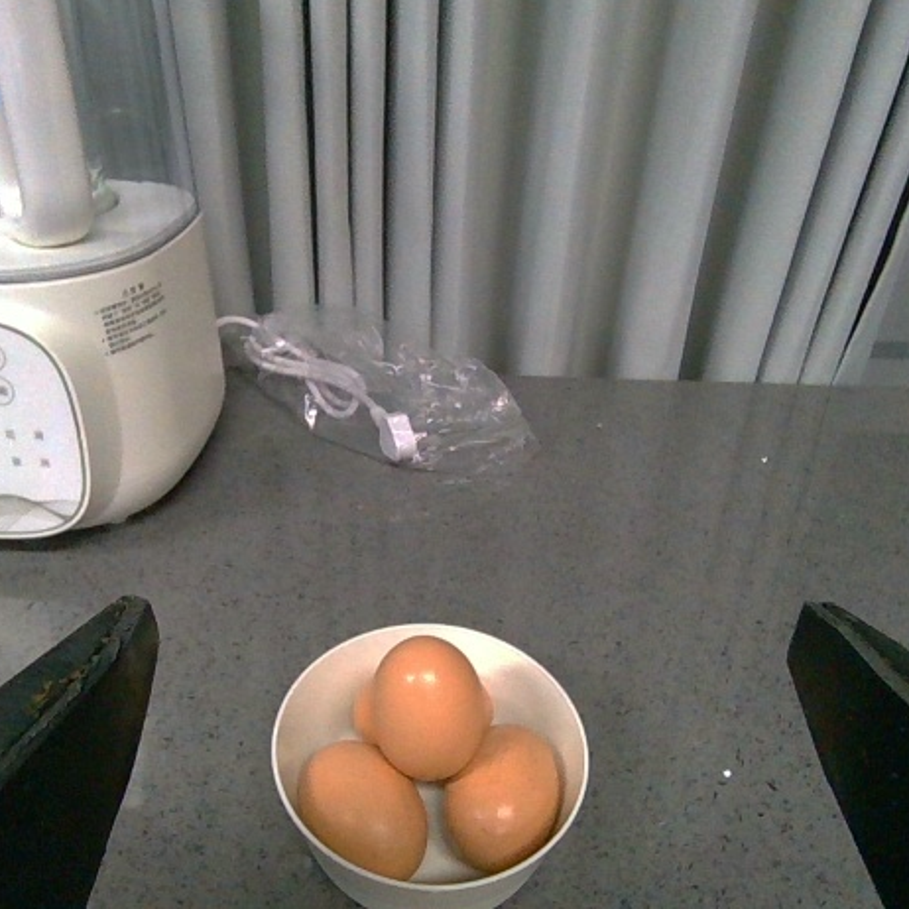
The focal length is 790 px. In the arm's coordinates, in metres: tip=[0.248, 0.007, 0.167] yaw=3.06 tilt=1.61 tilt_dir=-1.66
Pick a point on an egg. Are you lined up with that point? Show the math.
Egg: pixel (429, 703)
Spot straight below the gripper: below the image
Offset right in the image ≈ 0.001 m
Offset up in the image ≈ 0.123 m
Image right, in the arm's axes = (cos(yaw), sin(yaw)) = (cos(3.06), sin(3.06)) = (-0.997, 0.082)
Image up, in the arm's axes = (-sin(yaw), cos(yaw)) = (-0.082, -0.997)
Move = offset right × image right + offset up × image up = 0.001 × (-0.997, 0.082) + 0.123 × (-0.082, -0.997) = (-0.011, -0.123) m
New position = tip + move = (0.248, 0.007) + (-0.011, -0.123) = (0.237, -0.116) m
Length of the move = √((-0.011)² + (-0.123)²) = 0.123 m
Lined up (within 0.02 m)? 0.123 ≥ 0.02, so no
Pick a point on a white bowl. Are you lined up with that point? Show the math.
White bowl: pixel (524, 669)
Spot straight below the gripper: below the image
Offset right in the image ≈ 0.042 m
Offset up in the image ≈ 0.168 m
Image right, in the arm's axes = (cos(yaw), sin(yaw)) = (cos(3.06), sin(3.06)) = (-0.997, 0.082)
Image up, in the arm's axes = (-sin(yaw), cos(yaw)) = (-0.082, -0.997)
Move = offset right × image right + offset up × image up = 0.042 × (-0.997, 0.082) + 0.168 × (-0.082, -0.997) = (-0.056, -0.164) m
New position = tip + move = (0.248, 0.007) + (-0.056, -0.164) = (0.192, -0.157) m
Length of the move = √((-0.056)² + (-0.164)²) = 0.173 m
Lined up (within 0.02 m)? 0.173 ≥ 0.02, so no
